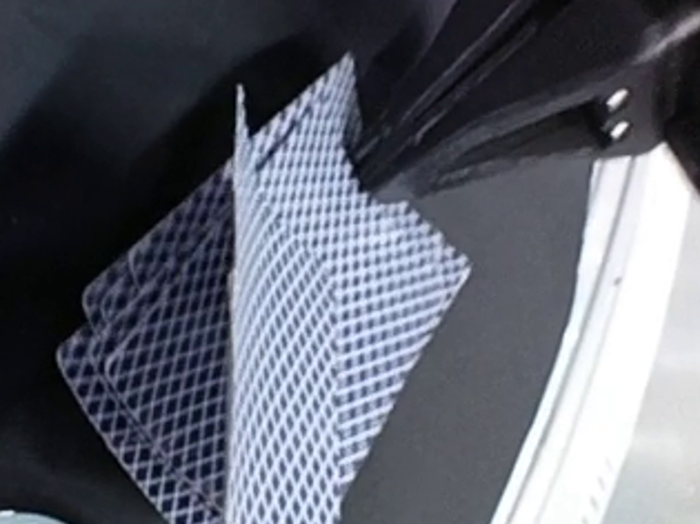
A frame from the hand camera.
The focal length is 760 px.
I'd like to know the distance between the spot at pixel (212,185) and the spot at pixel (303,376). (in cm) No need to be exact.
Looks like 5cm.
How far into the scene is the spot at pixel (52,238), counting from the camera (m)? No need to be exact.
Looks like 0.13m.
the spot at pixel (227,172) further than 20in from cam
no
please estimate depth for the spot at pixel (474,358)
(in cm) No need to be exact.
Depth: 24cm.
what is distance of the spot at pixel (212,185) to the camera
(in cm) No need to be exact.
The spot at pixel (212,185) sits about 16cm away.
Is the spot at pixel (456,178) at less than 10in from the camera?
yes
